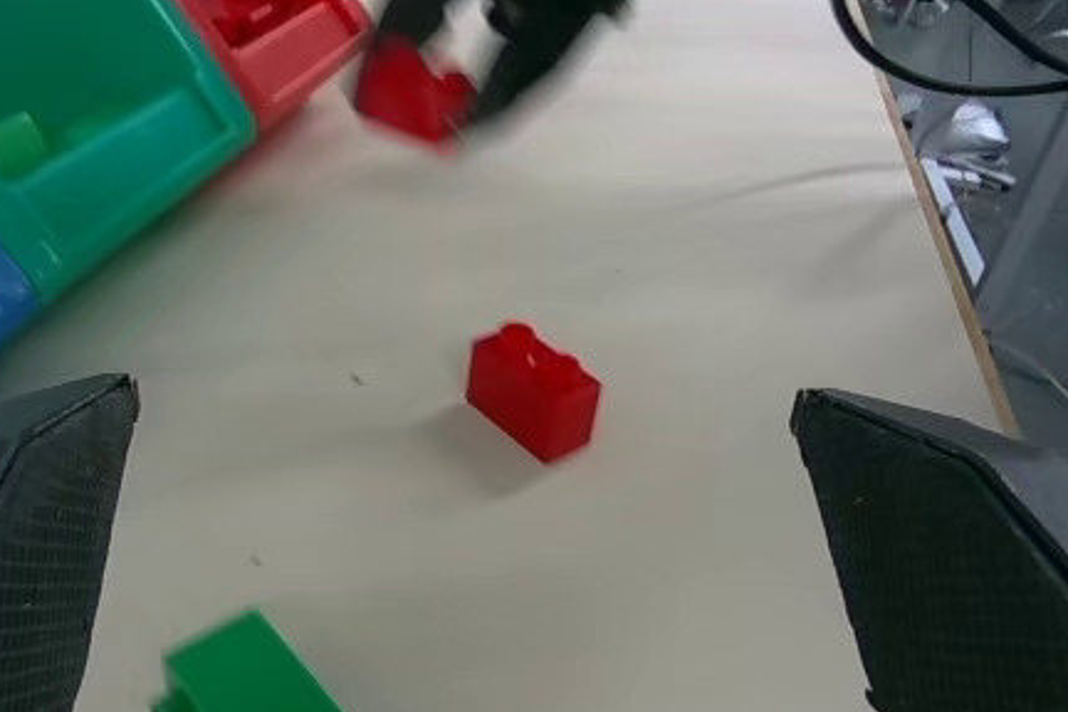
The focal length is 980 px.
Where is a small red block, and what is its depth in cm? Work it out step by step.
Location: (401, 95)
Opposite edges: (393, 130), (425, 66)
Size in the image = √((425 − 393)² + (130 − 66)²) = 72 px
Real size ≈ 2.3 cm
Distance from the camera = focal length × real size / size in the image = 980 × 2.3 / 72 = 31.3 cm
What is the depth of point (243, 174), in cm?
34.5
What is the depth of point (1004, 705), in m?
0.068
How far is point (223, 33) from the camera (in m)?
0.350
